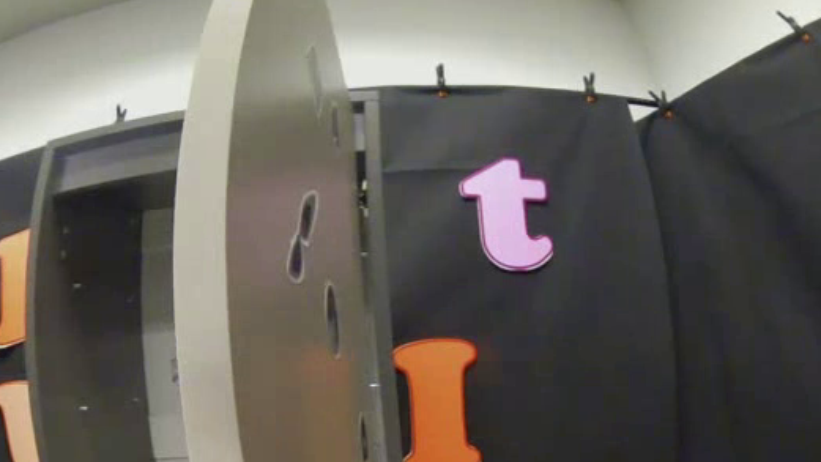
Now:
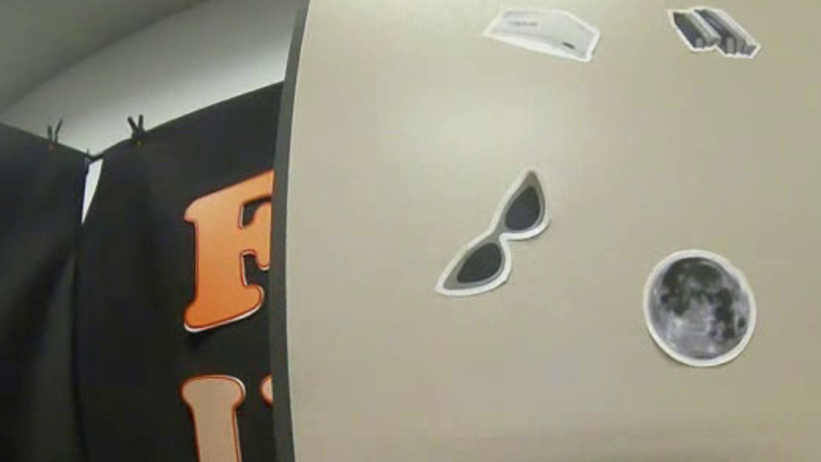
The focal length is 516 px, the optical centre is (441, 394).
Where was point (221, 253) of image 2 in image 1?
[21, 274]
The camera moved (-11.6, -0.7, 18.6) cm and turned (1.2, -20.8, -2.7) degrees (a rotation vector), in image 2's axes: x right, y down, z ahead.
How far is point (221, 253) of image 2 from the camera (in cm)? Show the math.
In image 1: (21, 274)
Lens distortion: too large to triangulate
Depth by eye: about 78.0 cm
